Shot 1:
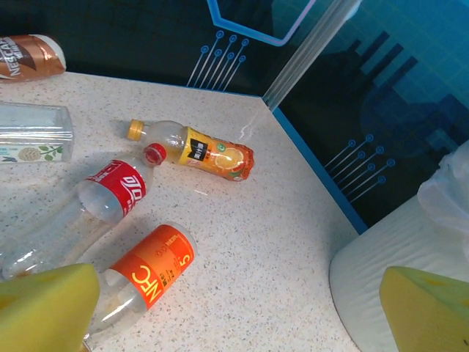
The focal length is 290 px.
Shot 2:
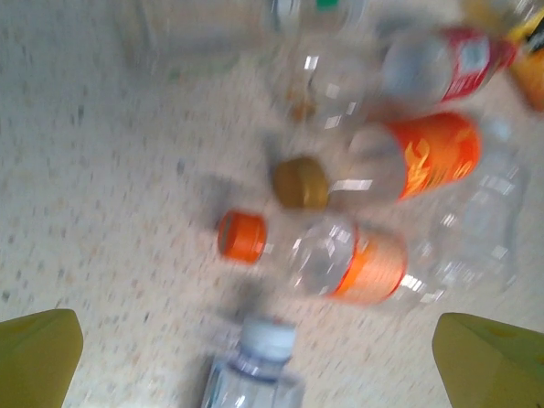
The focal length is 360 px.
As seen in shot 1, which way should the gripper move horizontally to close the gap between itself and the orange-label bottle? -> left
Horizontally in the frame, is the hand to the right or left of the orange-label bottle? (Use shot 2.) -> left
